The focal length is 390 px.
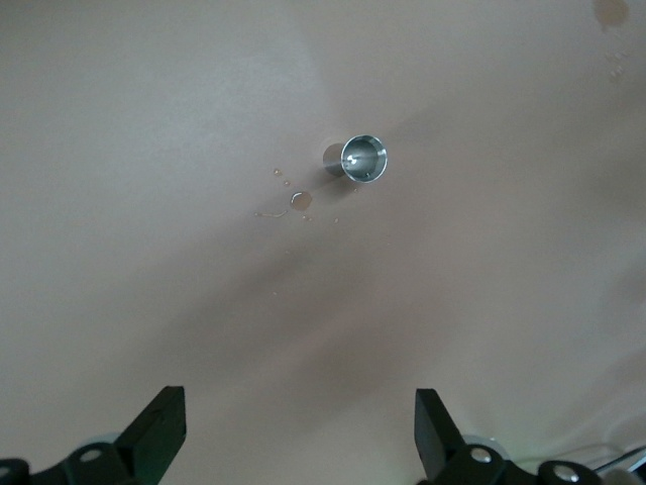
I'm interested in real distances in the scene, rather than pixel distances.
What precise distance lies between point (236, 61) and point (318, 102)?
0.106m

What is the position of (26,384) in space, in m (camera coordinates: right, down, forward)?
(-0.365, 0.167, 0.472)

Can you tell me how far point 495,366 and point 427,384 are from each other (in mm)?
120

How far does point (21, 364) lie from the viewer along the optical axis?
466 millimetres

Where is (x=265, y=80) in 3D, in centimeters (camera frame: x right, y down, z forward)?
(-7.2, -19.8, 46.3)

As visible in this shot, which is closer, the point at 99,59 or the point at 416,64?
the point at 99,59

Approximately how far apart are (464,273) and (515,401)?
0.259 meters

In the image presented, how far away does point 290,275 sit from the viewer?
1.705ft

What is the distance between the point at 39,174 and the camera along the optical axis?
1.410ft

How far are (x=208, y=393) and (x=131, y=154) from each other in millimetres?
322

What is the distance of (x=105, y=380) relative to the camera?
1.616ft

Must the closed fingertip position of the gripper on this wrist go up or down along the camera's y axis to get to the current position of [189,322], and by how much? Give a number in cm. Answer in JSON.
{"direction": "down", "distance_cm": 3.5}

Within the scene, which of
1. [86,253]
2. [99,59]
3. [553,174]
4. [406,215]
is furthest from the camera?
[553,174]

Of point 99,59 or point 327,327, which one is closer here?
point 99,59

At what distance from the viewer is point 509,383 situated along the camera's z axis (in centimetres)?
64.4

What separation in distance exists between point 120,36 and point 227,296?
31.9 cm

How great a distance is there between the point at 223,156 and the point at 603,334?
68.4 cm

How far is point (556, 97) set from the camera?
55.4 cm

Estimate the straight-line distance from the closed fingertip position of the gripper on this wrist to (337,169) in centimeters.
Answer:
36.3

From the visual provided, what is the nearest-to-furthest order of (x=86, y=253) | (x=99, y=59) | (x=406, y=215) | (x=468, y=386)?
(x=99, y=59) → (x=86, y=253) → (x=406, y=215) → (x=468, y=386)

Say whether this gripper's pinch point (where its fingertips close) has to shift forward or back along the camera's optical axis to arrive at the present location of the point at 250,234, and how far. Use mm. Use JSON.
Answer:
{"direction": "forward", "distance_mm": 333}

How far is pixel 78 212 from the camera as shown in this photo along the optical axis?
447 mm

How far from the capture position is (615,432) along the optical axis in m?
0.724

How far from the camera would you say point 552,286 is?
24.50 inches

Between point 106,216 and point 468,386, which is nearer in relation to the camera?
point 106,216

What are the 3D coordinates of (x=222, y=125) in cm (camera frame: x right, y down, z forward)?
(-12.4, -14.3, 46.2)

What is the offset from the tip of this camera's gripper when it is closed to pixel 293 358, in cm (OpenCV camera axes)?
(-3.7, 9.3, 38.1)
